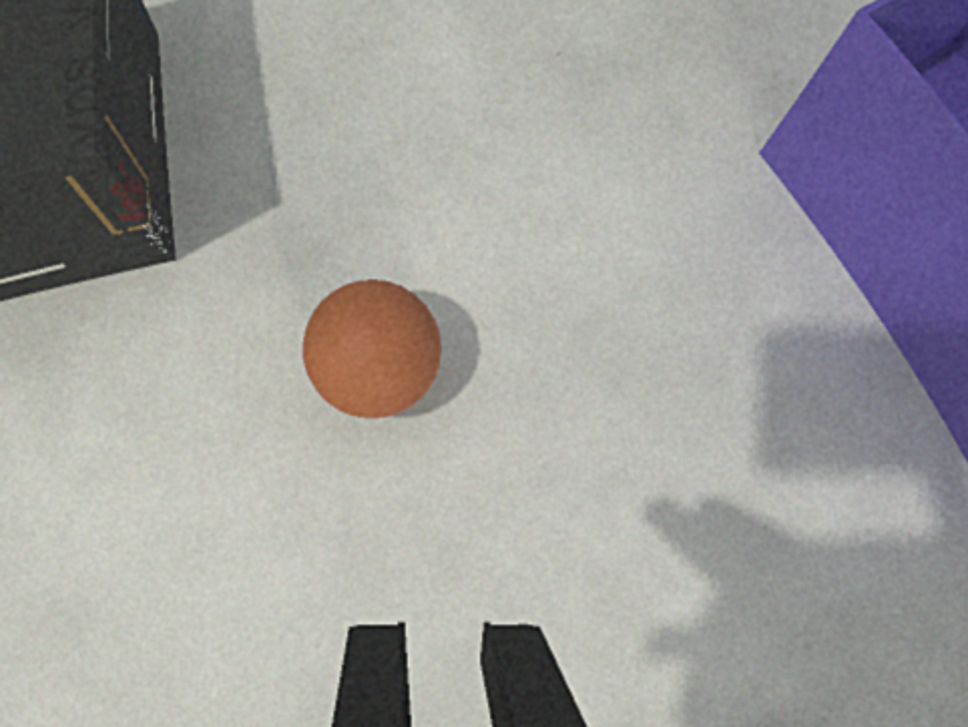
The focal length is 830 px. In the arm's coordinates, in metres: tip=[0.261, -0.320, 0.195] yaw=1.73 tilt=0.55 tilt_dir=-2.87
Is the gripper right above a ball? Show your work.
Ball: at (372, 348)
Going straight down, the gripper lands at: (430, 607)
Gap right in the image ≈ -0.015 m
Gap up in the image ≈ 0.068 m
Image right, in the arm's axes = (cos(yaw), sin(yaw)) = (cos(1.73), sin(1.73)) = (-0.159, 0.987)
Image up, in the arm's axes = (-sin(yaw), cos(yaw)) = (-0.987, -0.159)
Move = gap right × image right + gap up × image up = -0.015 × (-0.159, 0.987) + 0.068 × (-0.987, -0.159) = (-0.065, -0.026) m
Goal = tip + move = (0.261, -0.320) + (-0.065, -0.026) = (0.196, -0.346) m
Distance to move = √((-0.065)² + (-0.026)²) = 0.070 m
Lined up (within 0.02 m)? 0.070 ≥ 0.02, so no
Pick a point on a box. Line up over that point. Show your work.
Box: at (5, 121)
Going straight down, the gripper lands at: (430, 607)
Gap right in the image ≈ -0.114 m
Gap up in the image ≈ 0.125 m
Image right, in the arm's axes = (cos(yaw), sin(yaw)) = (cos(1.73), sin(1.73)) = (-0.159, 0.987)
Image up, in the arm's axes = (-sin(yaw), cos(yaw)) = (-0.987, -0.159)
Move = gap right × image right + gap up × image up = -0.114 × (-0.159, 0.987) + 0.125 × (-0.987, -0.159) = (-0.105, -0.132) m
Goal = tip + move = (0.261, -0.320) + (-0.105, -0.132) = (0.156, -0.452) m
Distance to move = √((-0.105)² + (-0.132)²) = 0.169 m
Lined up before the move (within 0.02 m)? 0.169 ≥ 0.02, so no
